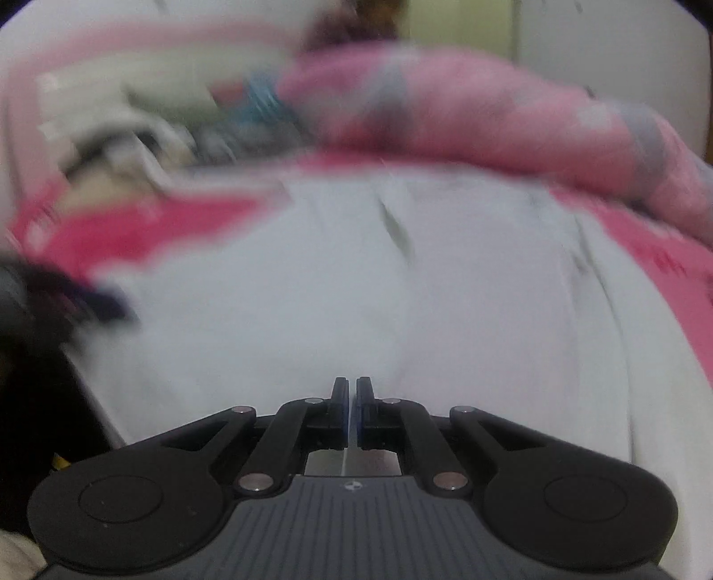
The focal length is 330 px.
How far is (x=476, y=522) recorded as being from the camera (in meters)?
0.046

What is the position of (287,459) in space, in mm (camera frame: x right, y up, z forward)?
(-14, -32, 63)

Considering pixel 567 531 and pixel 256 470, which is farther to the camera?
pixel 256 470

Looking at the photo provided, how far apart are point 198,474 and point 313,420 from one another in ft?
0.132

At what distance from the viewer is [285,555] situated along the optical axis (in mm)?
39

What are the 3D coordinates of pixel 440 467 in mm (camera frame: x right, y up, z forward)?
(17, -33, 61)

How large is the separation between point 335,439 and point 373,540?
1.79 inches

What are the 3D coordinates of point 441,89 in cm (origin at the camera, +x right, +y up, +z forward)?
(16.6, 41.4, 52.2)

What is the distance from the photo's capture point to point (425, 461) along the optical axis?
63mm

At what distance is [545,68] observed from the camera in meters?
1.552

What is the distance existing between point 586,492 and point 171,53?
5.090ft

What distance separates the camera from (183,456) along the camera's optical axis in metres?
0.058

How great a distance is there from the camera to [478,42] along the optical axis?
146.2cm

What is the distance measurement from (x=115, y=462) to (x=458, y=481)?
0.071 m

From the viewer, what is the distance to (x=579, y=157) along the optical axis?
0.515 metres

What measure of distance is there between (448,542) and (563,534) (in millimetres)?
21

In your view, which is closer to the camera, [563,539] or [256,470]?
[563,539]

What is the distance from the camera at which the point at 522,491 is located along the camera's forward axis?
51 mm

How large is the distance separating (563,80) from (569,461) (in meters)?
2.545

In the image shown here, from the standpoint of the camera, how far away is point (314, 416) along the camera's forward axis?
91 millimetres
